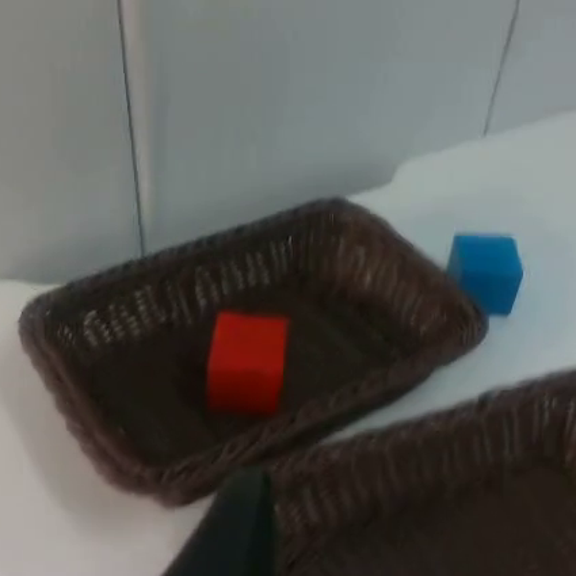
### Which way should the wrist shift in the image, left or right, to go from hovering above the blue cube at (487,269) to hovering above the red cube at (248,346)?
left

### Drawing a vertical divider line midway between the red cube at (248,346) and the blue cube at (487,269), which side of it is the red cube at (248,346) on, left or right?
left

